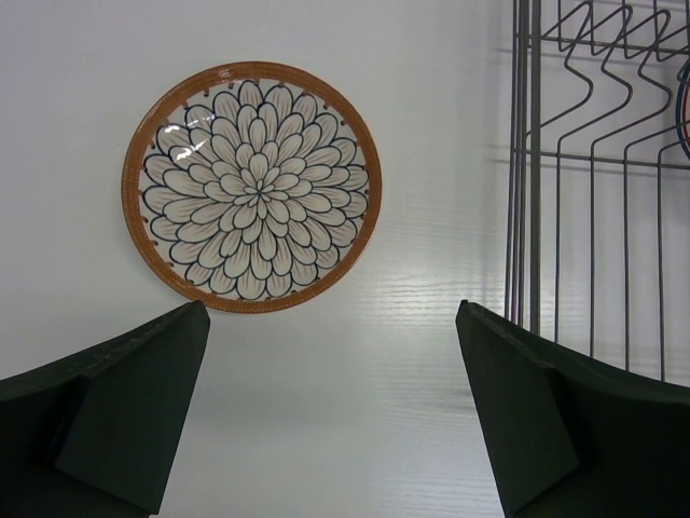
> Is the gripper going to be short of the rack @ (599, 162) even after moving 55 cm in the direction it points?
no
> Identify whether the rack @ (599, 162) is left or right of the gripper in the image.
Should be right.
